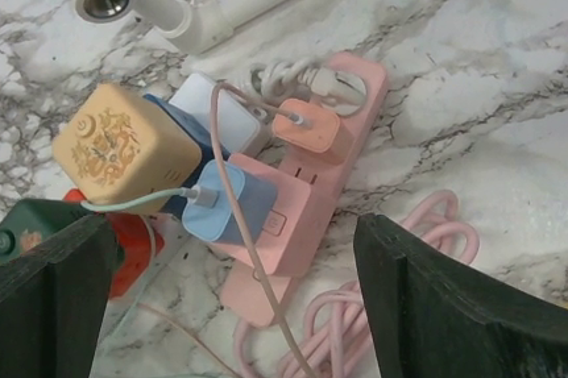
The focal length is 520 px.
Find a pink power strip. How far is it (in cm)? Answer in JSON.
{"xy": [306, 227], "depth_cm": 31.5}
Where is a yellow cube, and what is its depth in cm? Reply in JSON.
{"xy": [121, 148], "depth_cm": 28.2}
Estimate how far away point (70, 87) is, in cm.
50.5
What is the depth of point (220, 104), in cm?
39.3
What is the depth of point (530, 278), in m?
0.322
